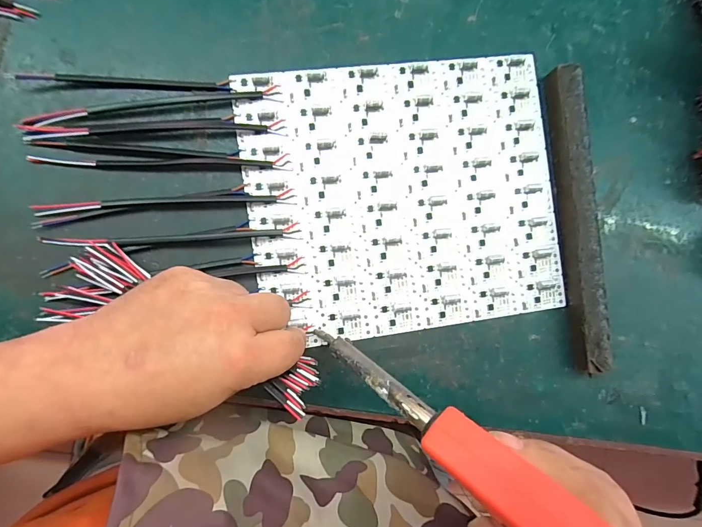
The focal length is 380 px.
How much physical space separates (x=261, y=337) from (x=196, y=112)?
0.180 m

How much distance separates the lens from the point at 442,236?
0.965 ft

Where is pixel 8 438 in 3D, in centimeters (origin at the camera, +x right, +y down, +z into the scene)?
(-15.5, 8.0, 16.1)

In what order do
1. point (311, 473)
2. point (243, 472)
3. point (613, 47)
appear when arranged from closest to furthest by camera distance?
point (243, 472) < point (311, 473) < point (613, 47)

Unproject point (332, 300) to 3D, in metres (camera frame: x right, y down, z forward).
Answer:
(-0.015, 0.028, 0.279)

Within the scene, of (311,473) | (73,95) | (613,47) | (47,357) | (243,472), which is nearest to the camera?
(47,357)

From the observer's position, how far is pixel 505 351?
0.980ft

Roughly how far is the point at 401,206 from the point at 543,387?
0.185m

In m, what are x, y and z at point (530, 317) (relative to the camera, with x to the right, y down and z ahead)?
(0.144, 0.044, 0.306)

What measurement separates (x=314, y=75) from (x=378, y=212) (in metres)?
0.112

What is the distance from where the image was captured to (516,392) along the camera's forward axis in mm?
298

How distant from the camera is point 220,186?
0.903ft

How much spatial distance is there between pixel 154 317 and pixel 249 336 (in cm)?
4.8

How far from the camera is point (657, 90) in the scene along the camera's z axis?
13.70 inches

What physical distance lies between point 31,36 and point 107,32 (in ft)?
0.167

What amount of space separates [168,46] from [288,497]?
31.5 cm

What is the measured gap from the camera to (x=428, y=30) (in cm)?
31.6

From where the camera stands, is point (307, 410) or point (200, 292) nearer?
point (200, 292)

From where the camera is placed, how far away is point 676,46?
0.357m

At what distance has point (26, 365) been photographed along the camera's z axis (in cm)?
16.7

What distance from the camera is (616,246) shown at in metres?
0.325

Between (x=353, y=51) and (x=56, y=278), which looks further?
(x=353, y=51)

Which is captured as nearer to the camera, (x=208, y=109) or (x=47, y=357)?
(x=47, y=357)
